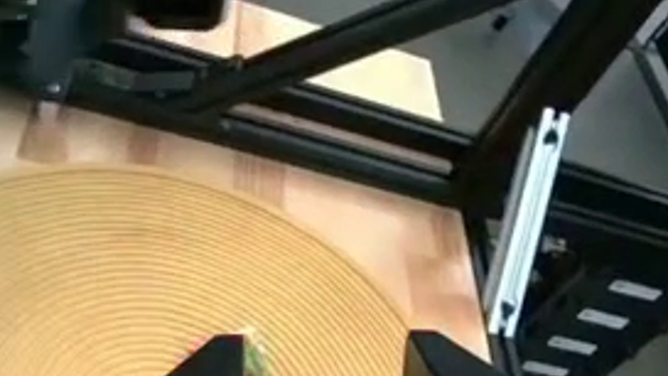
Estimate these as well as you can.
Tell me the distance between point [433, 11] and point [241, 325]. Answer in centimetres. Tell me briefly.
Just about 22.1 centimetres.

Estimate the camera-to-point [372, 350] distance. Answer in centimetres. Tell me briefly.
Estimated at 48.5 centimetres.

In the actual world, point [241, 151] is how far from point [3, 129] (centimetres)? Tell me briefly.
Approximately 16.3 centimetres.

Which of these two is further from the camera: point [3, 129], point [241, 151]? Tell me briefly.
Point [241, 151], by depth.

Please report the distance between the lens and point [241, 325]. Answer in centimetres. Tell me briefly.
Maybe 46.0 centimetres.

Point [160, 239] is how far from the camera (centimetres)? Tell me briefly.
Maybe 47.9 centimetres.

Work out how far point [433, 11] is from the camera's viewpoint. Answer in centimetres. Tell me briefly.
Maybe 49.6 centimetres.

